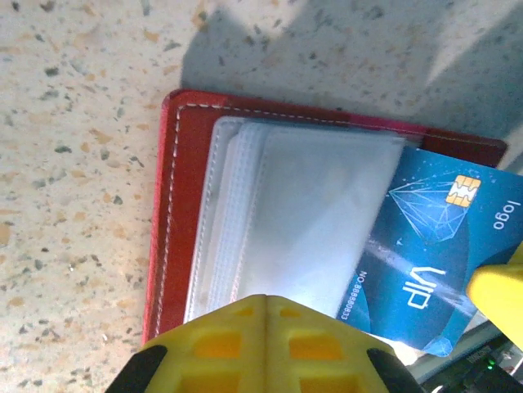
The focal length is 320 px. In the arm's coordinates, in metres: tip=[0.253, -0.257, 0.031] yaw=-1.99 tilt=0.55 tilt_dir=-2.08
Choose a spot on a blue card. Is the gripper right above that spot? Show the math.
Blue card: pixel (425, 237)
Where the gripper would land: (250, 293)
Offset right in the picture ≈ 0.071 m
Offset up in the picture ≈ 0.000 m
Picture right, in the arm's axes = (cos(yaw), sin(yaw)) = (cos(-1.99), sin(-1.99)) = (-0.407, -0.913)
Picture up, in the arm's axes = (-sin(yaw), cos(yaw)) = (0.913, -0.407)
Move = offset right * picture right + offset up * picture up = 0.071 * (-0.407, -0.913) + 0.000 * (0.913, -0.407) = (-0.029, -0.065) m
Target = tip + move = (0.253, -0.257) + (-0.029, -0.065) = (0.224, -0.322) m
Length of the move = sqrt((-0.029)^2 + (-0.065)^2) = 0.071 m
Lined up (within 0.02 m)? 0.071 >= 0.02, so no
